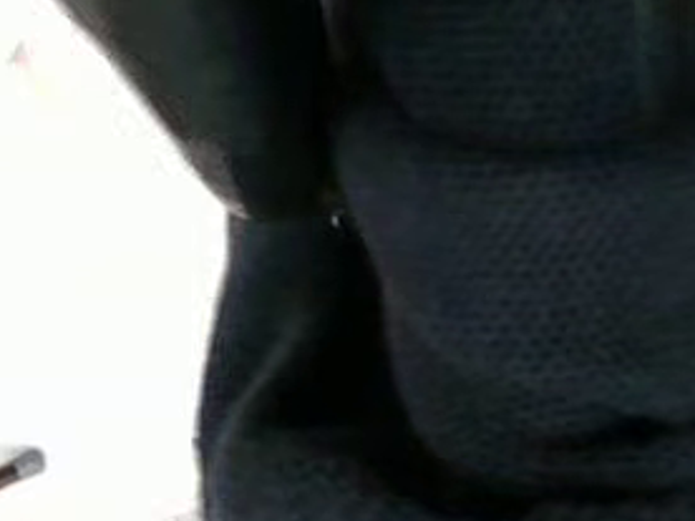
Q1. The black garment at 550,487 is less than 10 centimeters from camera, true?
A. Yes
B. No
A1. A. Yes

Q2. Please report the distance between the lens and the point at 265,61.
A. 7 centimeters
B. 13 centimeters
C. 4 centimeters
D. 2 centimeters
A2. A. 7 centimeters

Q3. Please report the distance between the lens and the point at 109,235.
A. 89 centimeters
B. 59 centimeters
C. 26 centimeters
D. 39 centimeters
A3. A. 89 centimeters

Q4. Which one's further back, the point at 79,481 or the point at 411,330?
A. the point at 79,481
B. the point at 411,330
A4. A. the point at 79,481

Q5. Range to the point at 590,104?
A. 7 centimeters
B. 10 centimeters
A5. A. 7 centimeters

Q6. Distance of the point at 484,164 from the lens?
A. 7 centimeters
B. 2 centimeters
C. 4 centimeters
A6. A. 7 centimeters

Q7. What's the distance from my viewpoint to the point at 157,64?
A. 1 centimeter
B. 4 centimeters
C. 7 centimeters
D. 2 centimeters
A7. C. 7 centimeters

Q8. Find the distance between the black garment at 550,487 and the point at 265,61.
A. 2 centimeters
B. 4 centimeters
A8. B. 4 centimeters

